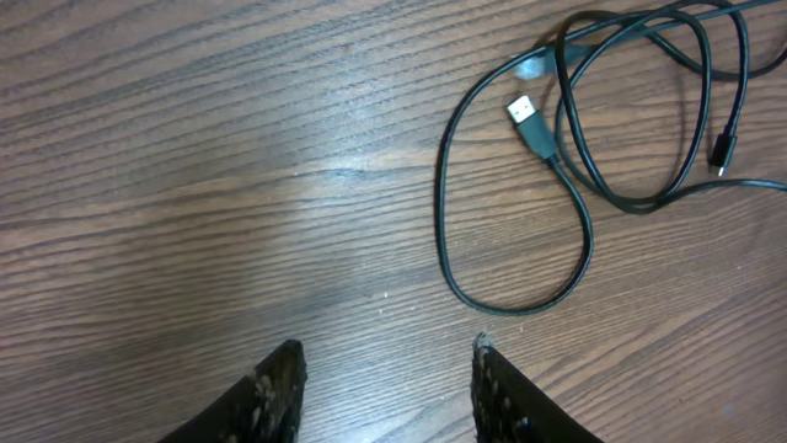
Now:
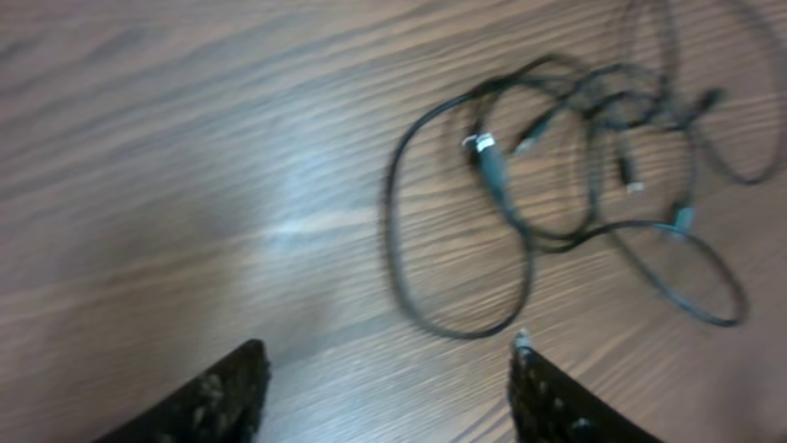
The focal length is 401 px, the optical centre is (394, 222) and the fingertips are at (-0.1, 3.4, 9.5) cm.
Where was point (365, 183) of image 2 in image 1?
[437, 122]
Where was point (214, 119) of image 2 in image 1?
[284, 42]
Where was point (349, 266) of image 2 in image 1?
[412, 209]
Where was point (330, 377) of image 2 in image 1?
[384, 320]
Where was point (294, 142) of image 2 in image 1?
[366, 71]
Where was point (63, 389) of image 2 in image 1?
[131, 303]
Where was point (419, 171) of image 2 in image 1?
[492, 114]
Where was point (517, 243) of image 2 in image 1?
[591, 200]
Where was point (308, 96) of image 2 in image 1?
[381, 22]
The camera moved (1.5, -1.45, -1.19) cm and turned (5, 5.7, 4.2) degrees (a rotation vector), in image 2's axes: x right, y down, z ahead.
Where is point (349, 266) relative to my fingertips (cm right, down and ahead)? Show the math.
Match in image 1: (412, 209)
Lens distortion: small
Corrected for the turn = (412, 209) rotated by (-5, -5.7, -4.2) degrees = (372, 244)
Parallax in x = 372 - 349 = 23 px
Pixels from centre = 372 - 394 = -22 px
Depth = (focal length * move right - pixels from centre * move ahead) / parallax = (401 * 1.5 - (-22) * (-1.19)) / 23 = (601.5 - 26.18) / 23 = 575.32 / 23 = 25.0 cm
Right of the camera = (x - centre x) * depth / focal length = (349 - 394) * 25.0 / 401 = -2.8 cm
Down from the camera = (y - centre y) * depth / focal length = (266 - 222) * 25.0 / 401 = 2.7 cm
From the fingertips = (right, down, depth) - fingertips = (-2.8, 2.7, 25.0) - (-0.1, 3.4, 9.5) = (-2.7, -0.7, 15.5) cm
If I closed now, would that point be between the fingertips? no
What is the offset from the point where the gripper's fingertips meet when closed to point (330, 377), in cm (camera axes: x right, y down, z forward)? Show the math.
Match in image 1: (384, 320)
Lens distortion: small
Corrected for the turn = (384, 320) rotated by (-5, -5.7, -4.2) degrees = (352, 361)
Parallax in x = 352 - 330 = 22 px
Pixels from centre = 352 - 394 = -42 px
Depth = (focal length * move right - pixels from centre * move ahead) / parallax = (401 * 1.5 - (-42) * (-1.19)) / 22 = (601.5 - 49.98) / 22 = 551.52 / 22 = 25.1 cm
Right of the camera = (x - centre x) * depth / focal length = (330 - 394) * 25.1 / 401 = -4.0 cm
Down from the camera = (y - centre y) * depth / focal length = (377 - 222) * 25.1 / 401 = 9.7 cm
From the fingertips = (right, down, depth) - fingertips = (-4.0, 9.7, 25.1) - (-0.1, 3.4, 9.5) = (-3.9, 6.3, 15.6) cm
If I closed now, would that point be between the fingertips? no
